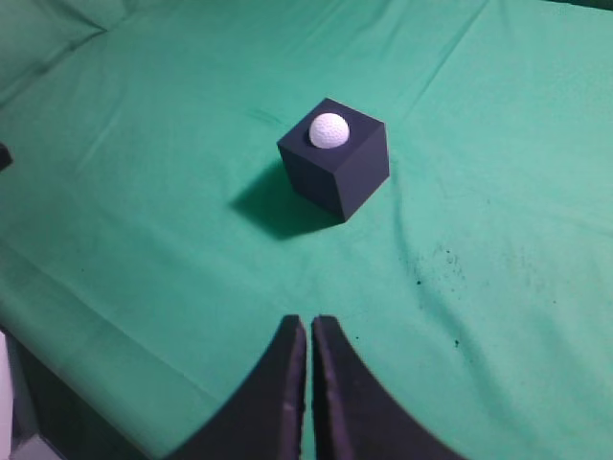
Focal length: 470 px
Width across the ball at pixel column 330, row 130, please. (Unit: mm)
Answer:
Something like 40 mm.
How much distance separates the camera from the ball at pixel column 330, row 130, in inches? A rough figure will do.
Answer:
Its depth is about 18 in.
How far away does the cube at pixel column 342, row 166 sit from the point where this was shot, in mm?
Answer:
The depth is 452 mm.
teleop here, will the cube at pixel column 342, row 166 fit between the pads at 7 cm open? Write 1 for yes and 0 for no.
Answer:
0
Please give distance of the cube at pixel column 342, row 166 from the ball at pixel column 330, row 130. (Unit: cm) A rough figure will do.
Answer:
Somewhere around 4 cm.
